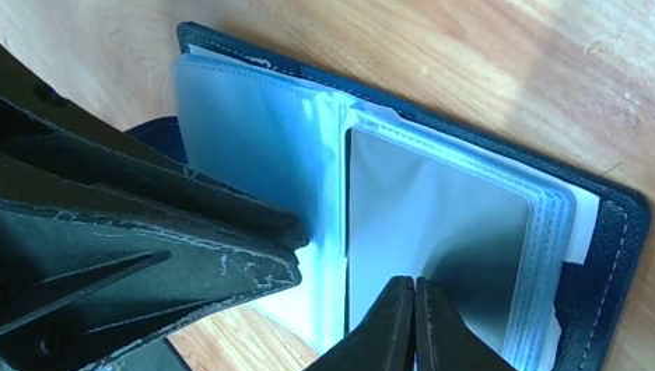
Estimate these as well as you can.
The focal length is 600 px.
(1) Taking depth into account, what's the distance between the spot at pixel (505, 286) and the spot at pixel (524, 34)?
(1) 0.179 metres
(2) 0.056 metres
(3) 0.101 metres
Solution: 2
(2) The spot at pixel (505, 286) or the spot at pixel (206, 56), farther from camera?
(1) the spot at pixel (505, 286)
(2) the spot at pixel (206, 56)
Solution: 2
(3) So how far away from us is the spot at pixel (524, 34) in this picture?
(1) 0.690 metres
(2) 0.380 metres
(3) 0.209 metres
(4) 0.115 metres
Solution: 4
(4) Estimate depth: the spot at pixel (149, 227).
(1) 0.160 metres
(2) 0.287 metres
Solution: 1
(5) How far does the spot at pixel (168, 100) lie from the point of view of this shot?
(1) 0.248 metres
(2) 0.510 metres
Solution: 1
